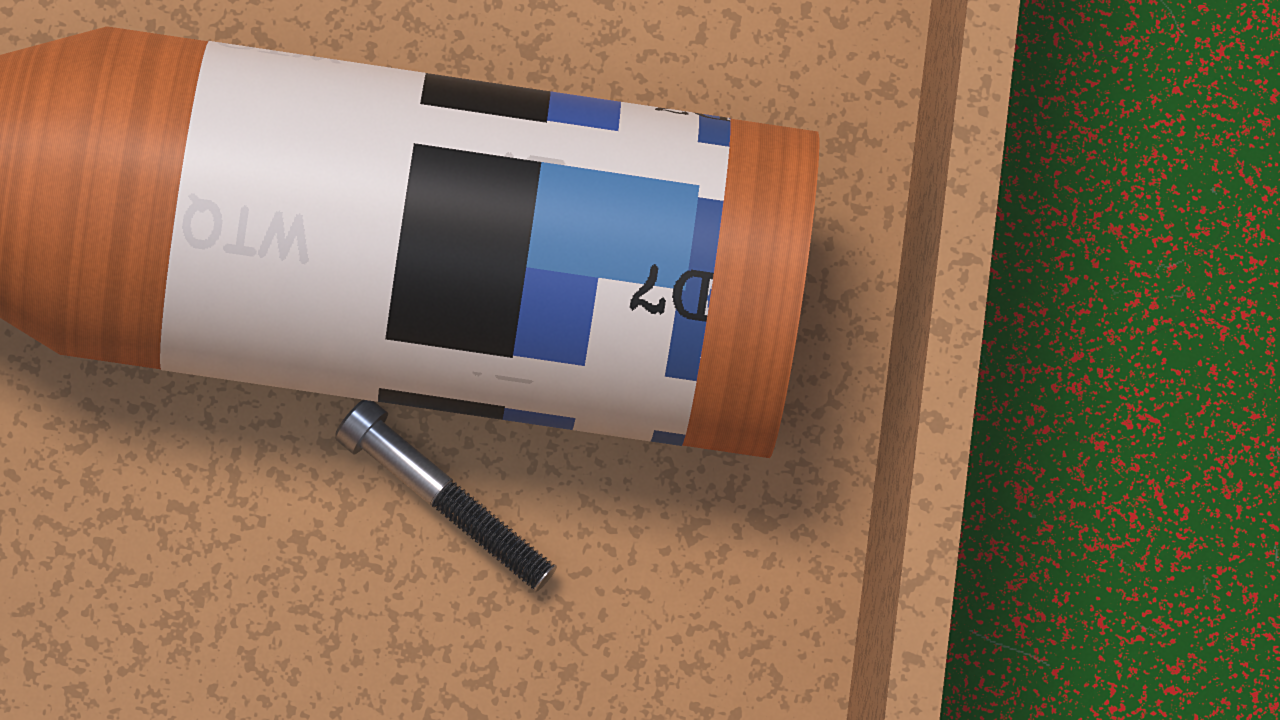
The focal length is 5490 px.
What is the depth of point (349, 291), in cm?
89.9
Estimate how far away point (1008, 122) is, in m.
0.974
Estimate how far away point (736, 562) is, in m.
0.940
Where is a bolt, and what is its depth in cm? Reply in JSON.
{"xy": [441, 491], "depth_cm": 93.2}
